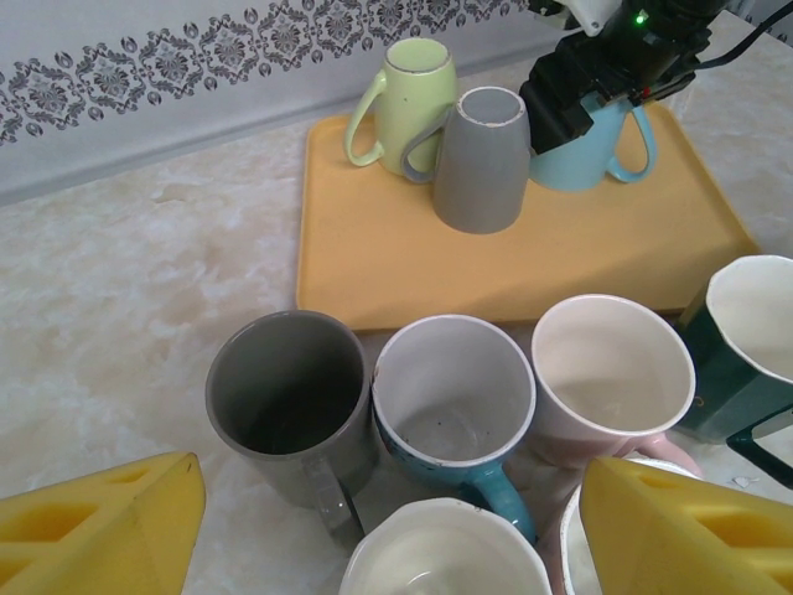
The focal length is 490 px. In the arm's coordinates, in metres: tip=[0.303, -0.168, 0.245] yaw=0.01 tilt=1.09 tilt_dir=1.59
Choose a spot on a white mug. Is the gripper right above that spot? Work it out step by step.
White mug: pixel (441, 546)
Spot straight below the gripper: (395, 582)
Offset right in the image ≈ 0.021 m
Offset up in the image ≈ 0.015 m
Image right, in the arm's axes = (cos(yaw), sin(yaw)) = (cos(0.01), sin(0.01)) = (1.000, 0.010)
Image up, in the arm's axes = (-sin(yaw), cos(yaw)) = (-0.010, 1.000)
Move = offset right × image right + offset up × image up = 0.021 × (1.000, 0.010) + 0.015 × (-0.010, 1.000) = (0.021, 0.015) m
Target = tip + move = (0.303, -0.168) + (0.021, 0.015) = (0.324, -0.153) m
Distance to move = √(0.021² + 0.015²) = 0.026 m
Lined up (within 0.02 m)? 0.026 ≥ 0.02, so no
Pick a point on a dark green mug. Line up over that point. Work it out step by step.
Dark green mug: pixel (736, 325)
Spot straight below the gripper: (395, 582)
Offset right in the image ≈ 0.208 m
Offset up in the image ≈ 0.139 m
Image right, in the arm's axes = (cos(yaw), sin(yaw)) = (cos(0.01), sin(0.01)) = (1.000, 0.010)
Image up, in the arm's axes = (-sin(yaw), cos(yaw)) = (-0.010, 1.000)
Move = offset right × image right + offset up × image up = 0.208 × (1.000, 0.010) + 0.139 × (-0.010, 1.000) = (0.207, 0.141) m
Target = tip + move = (0.303, -0.168) + (0.207, 0.141) = (0.510, -0.027) m
Distance to move = √(0.207² + 0.141²) = 0.250 m
Lined up before the move (within 0.02 m)? 0.250 ≥ 0.02, so no
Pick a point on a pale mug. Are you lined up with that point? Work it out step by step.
Pale mug: pixel (414, 87)
Spot straight below the gripper: (395, 582)
Offset right in the image ≈ 0.015 m
Offset up in the image ≈ 0.356 m
Image right, in the arm's axes = (cos(yaw), sin(yaw)) = (cos(0.01), sin(0.01)) = (1.000, 0.010)
Image up, in the arm's axes = (-sin(yaw), cos(yaw)) = (-0.010, 1.000)
Move = offset right × image right + offset up × image up = 0.015 × (1.000, 0.010) + 0.356 × (-0.010, 1.000) = (0.011, 0.356) m
Target = tip + move = (0.303, -0.168) + (0.011, 0.356) = (0.314, 0.188) m
Distance to move = √(0.011² + 0.356²) = 0.356 m
Lined up (within 0.02 m)? 0.356 ≥ 0.02, so no
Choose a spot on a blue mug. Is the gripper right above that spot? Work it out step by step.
Blue mug: pixel (576, 166)
Spot straight below the gripper: (395, 582)
Offset right in the image ≈ 0.161 m
Offset up in the image ≈ 0.330 m
Image right, in the arm's axes = (cos(yaw), sin(yaw)) = (cos(0.01), sin(0.01)) = (1.000, 0.010)
Image up, in the arm's axes = (-sin(yaw), cos(yaw)) = (-0.010, 1.000)
Move = offset right × image right + offset up × image up = 0.161 × (1.000, 0.010) + 0.330 × (-0.010, 1.000) = (0.158, 0.332) m
Target = tip + move = (0.303, -0.168) + (0.158, 0.332) = (0.461, 0.164) m
Distance to move = √(0.158² + 0.332²) = 0.368 m
Lined up (within 0.02 m)? 0.368 ≥ 0.02, so no
